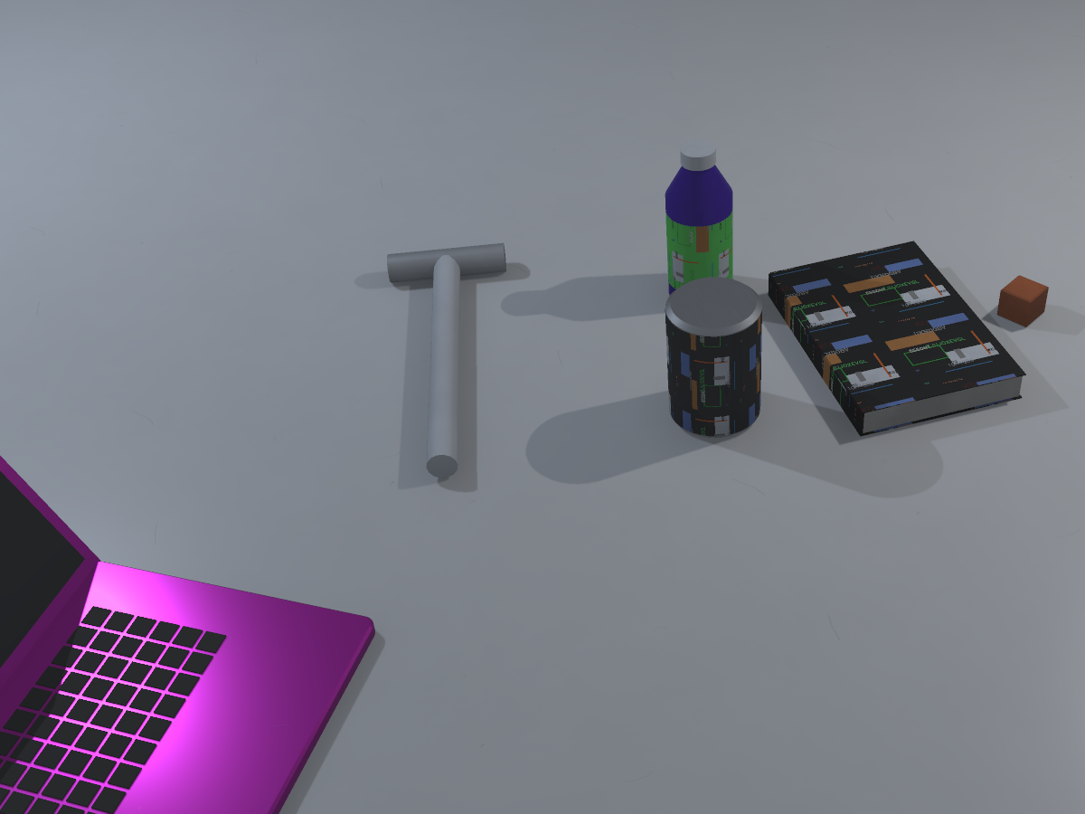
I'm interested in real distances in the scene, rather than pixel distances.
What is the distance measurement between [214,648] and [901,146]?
866 millimetres

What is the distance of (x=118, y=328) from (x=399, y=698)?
1.774ft

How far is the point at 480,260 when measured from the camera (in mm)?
1290

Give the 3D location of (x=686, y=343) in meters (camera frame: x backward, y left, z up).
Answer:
(-1.047, -0.109, 0.048)

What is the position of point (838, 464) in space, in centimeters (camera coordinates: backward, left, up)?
(-106.8, -22.9, -4.4)

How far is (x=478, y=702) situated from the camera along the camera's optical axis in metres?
0.925

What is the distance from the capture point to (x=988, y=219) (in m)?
1.301

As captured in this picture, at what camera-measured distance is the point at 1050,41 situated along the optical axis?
1557 mm

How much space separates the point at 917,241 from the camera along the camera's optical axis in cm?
128.4

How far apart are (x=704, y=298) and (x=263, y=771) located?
0.473 meters

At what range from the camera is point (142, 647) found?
0.972 m

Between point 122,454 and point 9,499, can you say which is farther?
point 122,454

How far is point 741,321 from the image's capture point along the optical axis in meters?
1.036

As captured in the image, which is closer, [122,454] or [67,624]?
[67,624]

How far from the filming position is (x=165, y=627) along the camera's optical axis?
0.985 m

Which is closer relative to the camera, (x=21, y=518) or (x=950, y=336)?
(x=21, y=518)

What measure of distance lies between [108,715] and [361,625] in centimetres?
17.8

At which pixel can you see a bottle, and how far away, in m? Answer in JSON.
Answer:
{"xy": [699, 218], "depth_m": 1.173}

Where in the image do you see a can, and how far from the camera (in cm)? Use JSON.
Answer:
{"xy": [714, 356], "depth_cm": 104.5}
